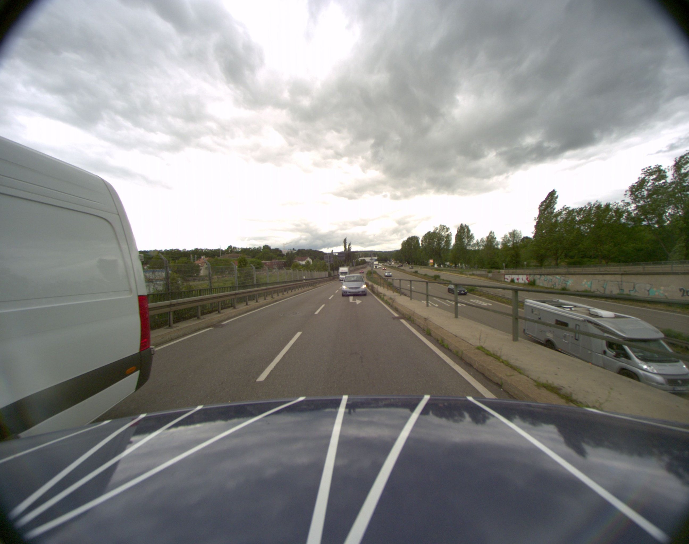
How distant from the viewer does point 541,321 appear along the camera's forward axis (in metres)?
16.1

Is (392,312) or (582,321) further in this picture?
(582,321)

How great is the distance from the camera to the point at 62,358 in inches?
72.2

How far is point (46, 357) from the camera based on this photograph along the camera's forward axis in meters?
1.74

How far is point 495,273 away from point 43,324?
6893cm

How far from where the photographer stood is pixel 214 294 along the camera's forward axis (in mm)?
10692

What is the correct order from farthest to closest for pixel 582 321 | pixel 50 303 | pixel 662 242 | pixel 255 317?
pixel 662 242 > pixel 582 321 > pixel 255 317 > pixel 50 303

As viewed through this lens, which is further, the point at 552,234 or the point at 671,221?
the point at 552,234

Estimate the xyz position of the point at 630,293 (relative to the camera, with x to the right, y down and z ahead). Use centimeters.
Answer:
(3509, 227, 2986)

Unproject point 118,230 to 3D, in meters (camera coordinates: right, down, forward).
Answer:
(-2.32, -0.46, 2.47)

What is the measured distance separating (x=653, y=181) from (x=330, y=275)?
57.5 m

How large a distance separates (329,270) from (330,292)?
1390 inches

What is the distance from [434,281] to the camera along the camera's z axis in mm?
57535

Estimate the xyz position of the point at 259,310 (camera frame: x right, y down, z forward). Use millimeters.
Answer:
(-4298, 1782, 11988)

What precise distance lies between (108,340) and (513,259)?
88.1 metres

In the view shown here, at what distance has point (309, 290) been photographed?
26339 millimetres

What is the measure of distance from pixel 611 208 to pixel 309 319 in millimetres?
55011

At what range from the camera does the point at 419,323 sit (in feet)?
23.1

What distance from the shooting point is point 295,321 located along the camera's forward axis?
29.2 feet

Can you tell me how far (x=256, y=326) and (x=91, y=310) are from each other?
21.0 feet

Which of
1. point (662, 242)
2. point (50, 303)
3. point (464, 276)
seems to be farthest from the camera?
point (464, 276)

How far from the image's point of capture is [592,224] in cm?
4191

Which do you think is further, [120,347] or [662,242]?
[662,242]
